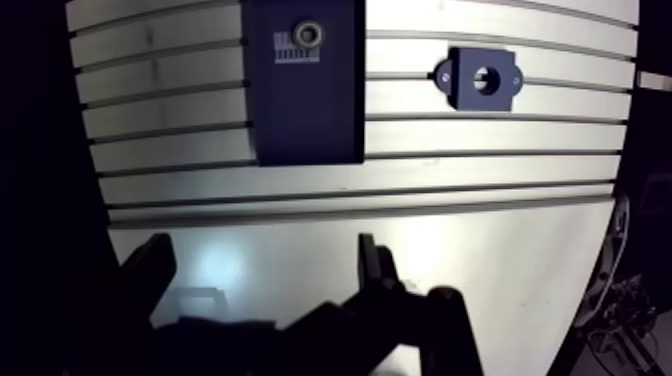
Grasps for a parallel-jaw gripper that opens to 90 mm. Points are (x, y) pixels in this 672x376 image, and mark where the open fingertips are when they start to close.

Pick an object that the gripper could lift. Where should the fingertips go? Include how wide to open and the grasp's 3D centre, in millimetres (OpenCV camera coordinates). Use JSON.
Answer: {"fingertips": [[470, 41], [473, 113]], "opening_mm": 90, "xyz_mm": [170, -146, 427]}

